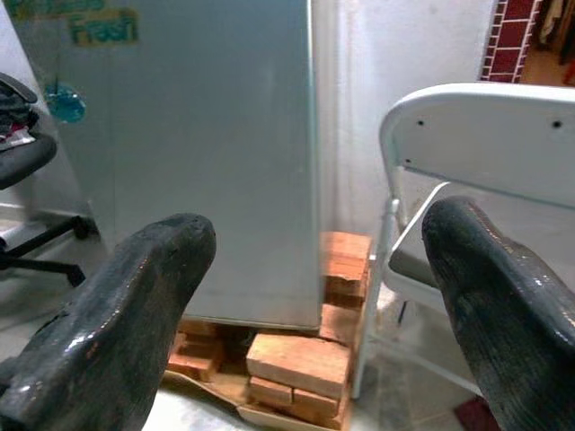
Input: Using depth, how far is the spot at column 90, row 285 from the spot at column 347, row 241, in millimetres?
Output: 1031
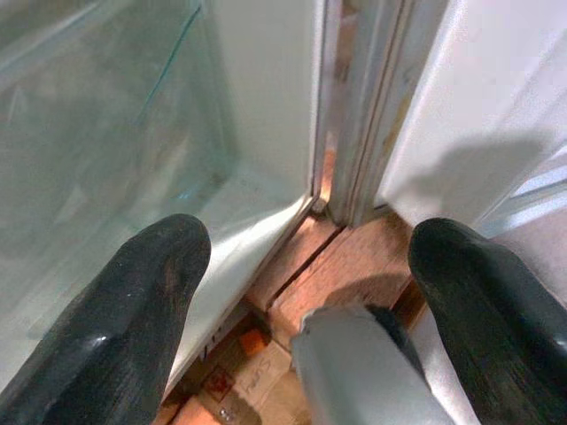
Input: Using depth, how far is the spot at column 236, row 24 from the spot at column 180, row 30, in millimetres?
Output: 40
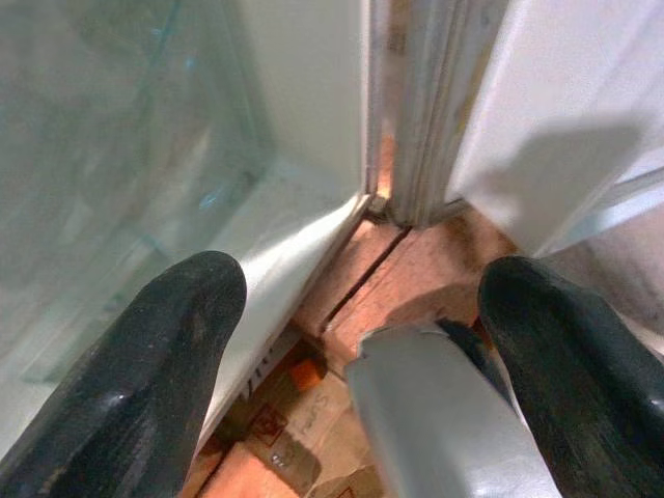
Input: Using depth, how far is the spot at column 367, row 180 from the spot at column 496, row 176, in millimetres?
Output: 104
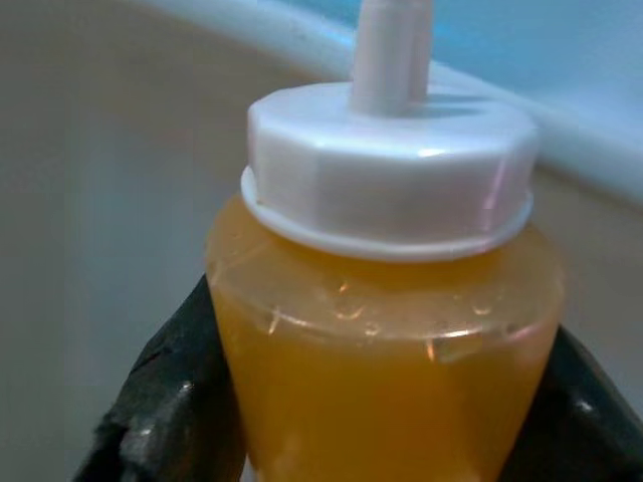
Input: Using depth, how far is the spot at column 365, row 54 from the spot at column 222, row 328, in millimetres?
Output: 43
